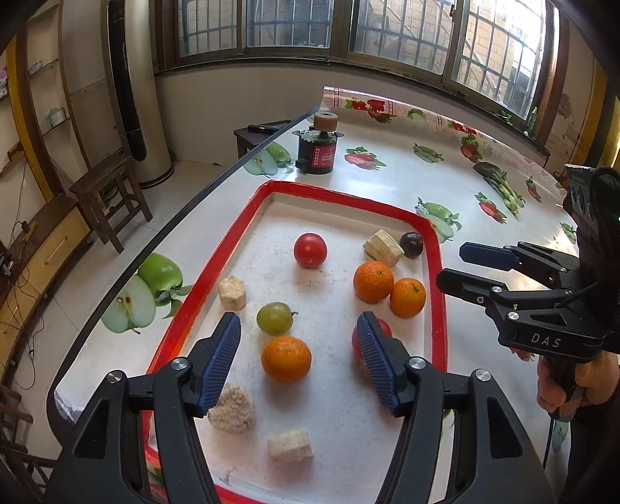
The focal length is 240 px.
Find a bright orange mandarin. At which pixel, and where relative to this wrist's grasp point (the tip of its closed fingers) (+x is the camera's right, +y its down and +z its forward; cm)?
(286, 359), offset (-0.8, 3.4, 1.6)

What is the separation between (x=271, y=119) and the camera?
54.09 inches

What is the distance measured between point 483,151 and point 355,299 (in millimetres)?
618

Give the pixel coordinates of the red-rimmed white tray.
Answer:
(437,268)

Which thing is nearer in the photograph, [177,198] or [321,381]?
[321,381]

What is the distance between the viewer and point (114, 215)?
53.06 inches

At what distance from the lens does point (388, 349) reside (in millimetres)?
85

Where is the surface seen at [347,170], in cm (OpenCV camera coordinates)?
(8.0, -13.6, 36.7)

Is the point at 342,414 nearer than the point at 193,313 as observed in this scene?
Yes

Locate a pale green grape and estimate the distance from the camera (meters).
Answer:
(274,318), 0.174 meters

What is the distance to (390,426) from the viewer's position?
13.8cm

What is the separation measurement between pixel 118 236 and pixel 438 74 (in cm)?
221.0

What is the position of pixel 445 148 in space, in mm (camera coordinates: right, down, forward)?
(380, -273, 487)

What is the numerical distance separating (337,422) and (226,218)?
229 millimetres

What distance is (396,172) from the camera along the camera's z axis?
0.376m

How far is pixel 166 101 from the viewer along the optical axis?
1411 millimetres

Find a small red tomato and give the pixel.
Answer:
[384,328]

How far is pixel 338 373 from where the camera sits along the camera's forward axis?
0.168 m

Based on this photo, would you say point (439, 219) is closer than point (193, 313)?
No

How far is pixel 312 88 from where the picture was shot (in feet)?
3.754

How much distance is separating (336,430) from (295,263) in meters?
0.158
